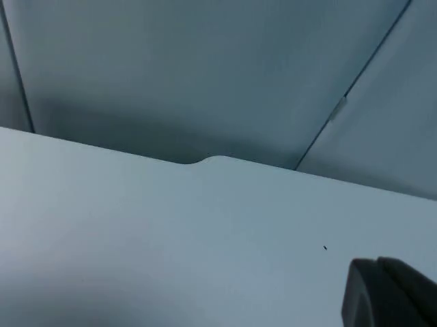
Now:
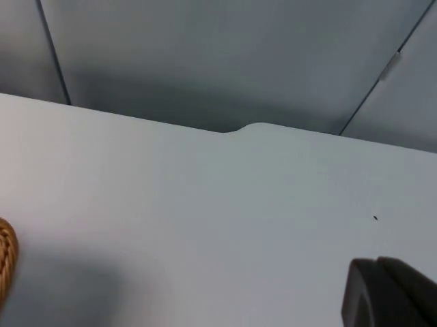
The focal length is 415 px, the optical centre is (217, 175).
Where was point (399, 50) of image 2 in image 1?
[345, 95]
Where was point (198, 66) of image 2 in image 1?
[161, 100]
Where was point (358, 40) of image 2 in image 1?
[309, 84]
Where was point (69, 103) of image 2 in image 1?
[33, 129]
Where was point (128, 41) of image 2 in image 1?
[94, 73]
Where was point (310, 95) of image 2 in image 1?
[266, 131]
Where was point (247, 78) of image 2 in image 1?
[208, 113]
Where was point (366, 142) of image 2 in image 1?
[318, 177]
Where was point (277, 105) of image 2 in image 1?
[236, 139]
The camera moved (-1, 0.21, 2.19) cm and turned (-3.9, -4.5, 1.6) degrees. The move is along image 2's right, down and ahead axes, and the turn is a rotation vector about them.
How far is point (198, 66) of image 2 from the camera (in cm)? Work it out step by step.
In image 1: (161, 100)
Lens distortion: small
Without the rotation = (161, 100) rotated by (3.9, 4.5, -1.6) degrees = (191, 72)
Parallax in x = 191 − 198 = -7 px, too small to triangulate
Depth ≈ 53.6 cm
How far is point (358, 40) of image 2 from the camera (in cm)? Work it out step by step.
In image 1: (309, 84)
Lens distortion: small
Without the rotation = (309, 84) rotated by (3.9, 4.5, -1.6) degrees = (343, 49)
Parallax in x = 343 − 358 = -15 px
Pixels from centre = 343 − 217 = 126 px
Depth = (focal length × move right − pixels from centre × move ahead) / parallax = (415 × (-1) − 126 × 2.19) / (-15) = (-415 − 275.94) / (-15) = -690.94 / (-15) = 46.1 cm
